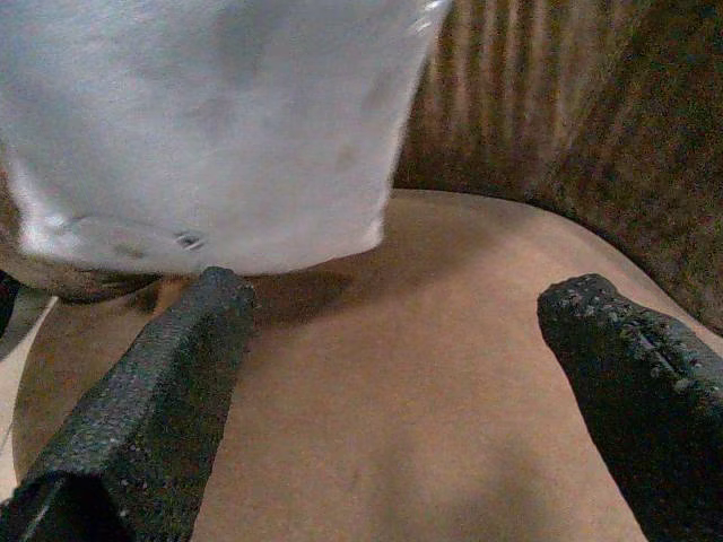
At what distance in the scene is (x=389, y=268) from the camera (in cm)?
49.0

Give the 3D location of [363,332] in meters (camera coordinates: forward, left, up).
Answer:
(0.427, -0.001, -0.058)

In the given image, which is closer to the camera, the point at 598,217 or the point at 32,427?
the point at 32,427

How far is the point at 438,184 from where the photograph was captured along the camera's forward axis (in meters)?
0.608

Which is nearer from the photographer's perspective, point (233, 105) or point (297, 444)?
point (233, 105)

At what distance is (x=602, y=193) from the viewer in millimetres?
538

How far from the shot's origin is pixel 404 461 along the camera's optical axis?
1.147 ft

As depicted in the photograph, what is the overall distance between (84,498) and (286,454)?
319 millimetres

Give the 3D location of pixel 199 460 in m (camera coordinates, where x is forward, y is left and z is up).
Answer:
(0.074, 0.026, -0.030)

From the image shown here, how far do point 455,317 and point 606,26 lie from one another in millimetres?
334

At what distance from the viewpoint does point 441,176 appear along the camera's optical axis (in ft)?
1.964

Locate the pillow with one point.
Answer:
[215,124]

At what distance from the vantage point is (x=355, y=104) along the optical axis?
0.817 ft

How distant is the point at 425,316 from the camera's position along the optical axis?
0.442 m

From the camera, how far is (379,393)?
38.5 cm

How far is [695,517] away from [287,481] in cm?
31.8

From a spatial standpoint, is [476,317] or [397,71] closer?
[397,71]

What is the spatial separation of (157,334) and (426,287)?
41.0 centimetres
